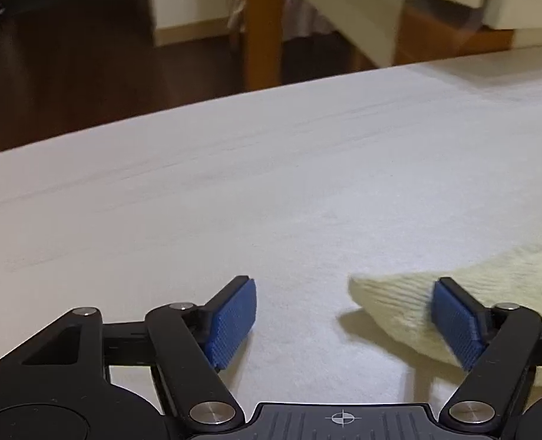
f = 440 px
(1) What is the depth value of the spot at <70, 5>? Give it in millimeters.
Solution: 2249 mm
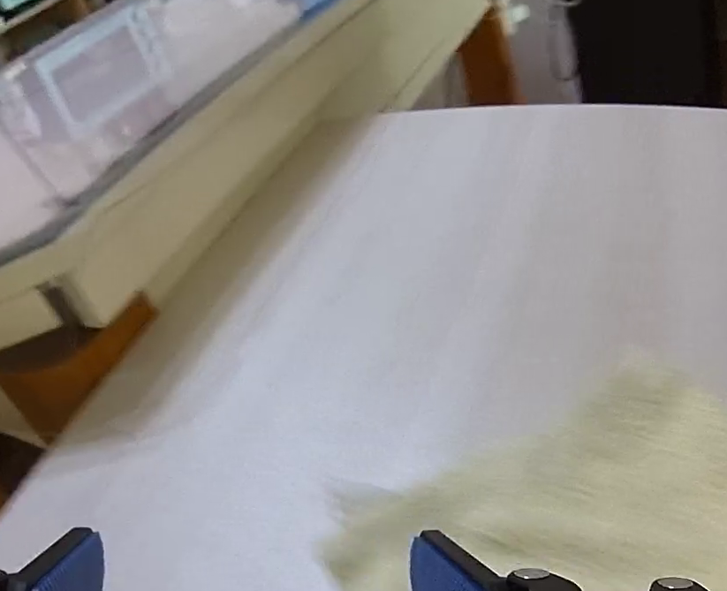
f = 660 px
(2) What is the depth value of the spot at <325, 321>? Give it in millimeters.
Solution: 338 mm
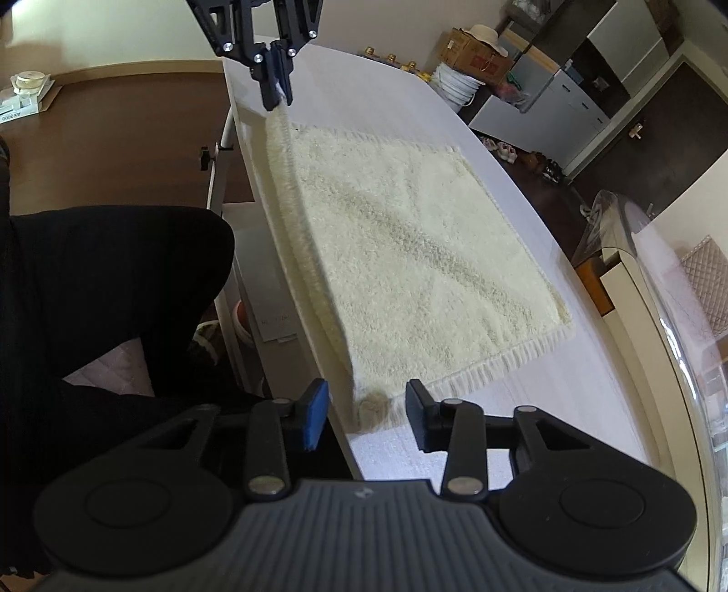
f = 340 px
(3) What is the depth value of the spot at <283, 319>? Give it in millimeters.
Solution: 477 mm
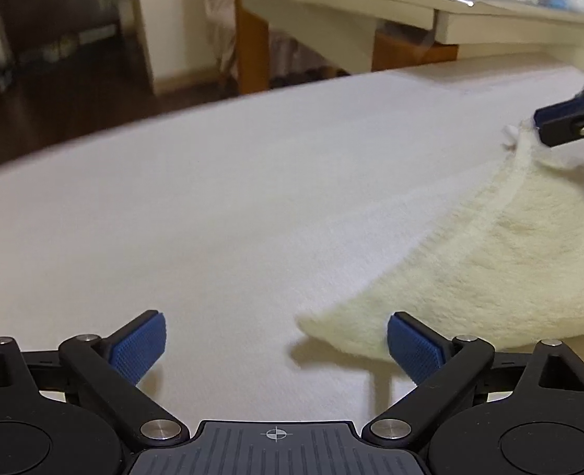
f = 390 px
(4) What is the depth value of the spot at <393, 381>? Give it in millimeters.
Solution: 165 mm
